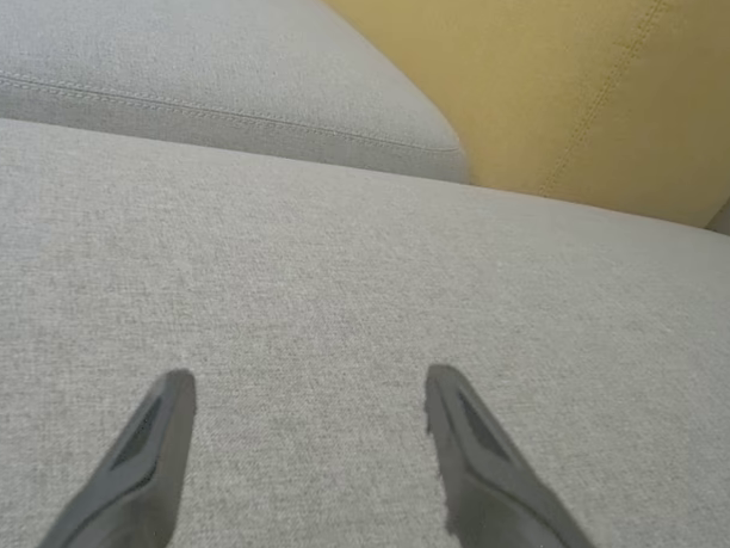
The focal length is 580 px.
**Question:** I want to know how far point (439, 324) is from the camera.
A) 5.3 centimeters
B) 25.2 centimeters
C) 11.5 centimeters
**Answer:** B

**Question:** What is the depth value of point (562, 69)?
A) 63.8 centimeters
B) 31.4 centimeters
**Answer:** A

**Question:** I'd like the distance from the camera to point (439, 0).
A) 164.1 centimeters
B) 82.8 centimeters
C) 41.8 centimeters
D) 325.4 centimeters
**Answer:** B

